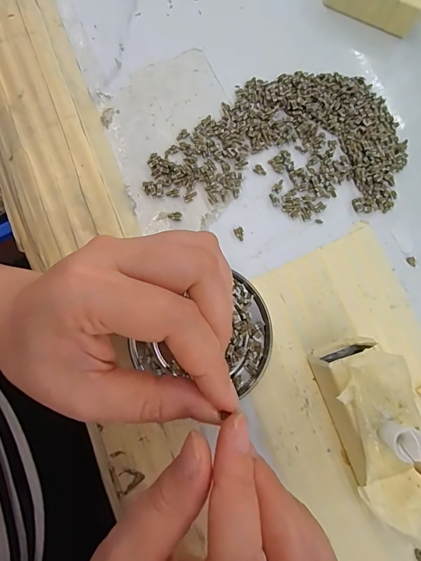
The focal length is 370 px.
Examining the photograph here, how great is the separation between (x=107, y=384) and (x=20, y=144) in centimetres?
16.6

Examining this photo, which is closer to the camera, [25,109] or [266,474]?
[266,474]

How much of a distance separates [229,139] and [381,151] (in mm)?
99

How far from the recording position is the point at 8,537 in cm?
27.8

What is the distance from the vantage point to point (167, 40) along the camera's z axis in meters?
0.247

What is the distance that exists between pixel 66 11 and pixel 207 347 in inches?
10.37

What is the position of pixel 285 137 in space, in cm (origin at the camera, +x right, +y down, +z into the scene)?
(4.9, -9.6, 24.1)

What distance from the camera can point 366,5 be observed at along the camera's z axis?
0.243 m

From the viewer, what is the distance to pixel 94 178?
0.226 m

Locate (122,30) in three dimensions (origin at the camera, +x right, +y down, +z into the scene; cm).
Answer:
(-6.4, -18.1, 24.6)

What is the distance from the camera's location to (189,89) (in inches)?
9.58

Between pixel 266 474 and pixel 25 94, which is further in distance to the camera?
pixel 25 94

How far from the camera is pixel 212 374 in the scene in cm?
14.5

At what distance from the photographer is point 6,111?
0.747 feet

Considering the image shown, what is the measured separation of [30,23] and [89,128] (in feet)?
0.303

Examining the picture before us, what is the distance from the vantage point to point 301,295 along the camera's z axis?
234 millimetres

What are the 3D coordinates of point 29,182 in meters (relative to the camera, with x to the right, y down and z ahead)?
(-0.115, -0.062, 0.224)

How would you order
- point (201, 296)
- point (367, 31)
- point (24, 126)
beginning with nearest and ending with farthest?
point (201, 296)
point (24, 126)
point (367, 31)

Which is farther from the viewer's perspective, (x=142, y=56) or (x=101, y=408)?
(x=142, y=56)

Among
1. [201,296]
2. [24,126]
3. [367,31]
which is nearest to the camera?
[201,296]

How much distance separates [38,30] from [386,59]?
248 mm

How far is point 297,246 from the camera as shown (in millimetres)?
237

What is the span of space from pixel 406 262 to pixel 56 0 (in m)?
0.303
